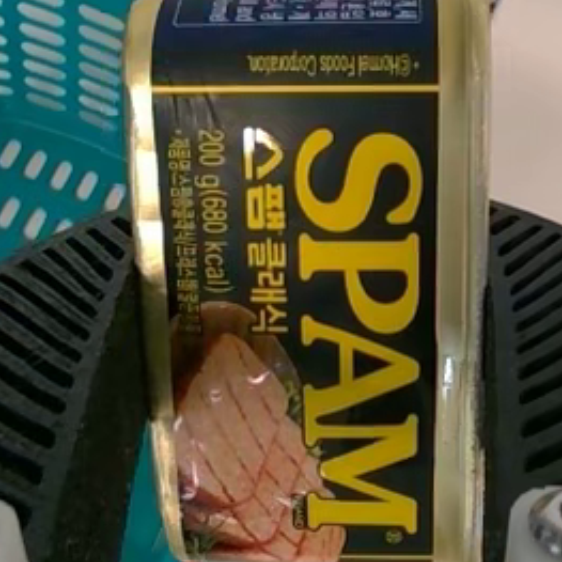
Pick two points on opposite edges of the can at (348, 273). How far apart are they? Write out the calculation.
Actual size ~ 4.6 cm
Endpoints: (142, 273), (484, 273)
Apparent size = 484 - 142 = 342 px
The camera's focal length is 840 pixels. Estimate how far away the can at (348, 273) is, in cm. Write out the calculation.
Depth = focal length * actual size / apparent size = 840 * 4.6 / 342 = 11.3 cm
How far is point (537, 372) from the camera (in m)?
0.094
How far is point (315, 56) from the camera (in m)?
0.107
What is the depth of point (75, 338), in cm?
10.1
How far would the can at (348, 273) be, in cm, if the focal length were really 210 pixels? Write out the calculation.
Depth = focal length * actual size / apparent size = 210 * 4.6 / 342 = 2.8 cm
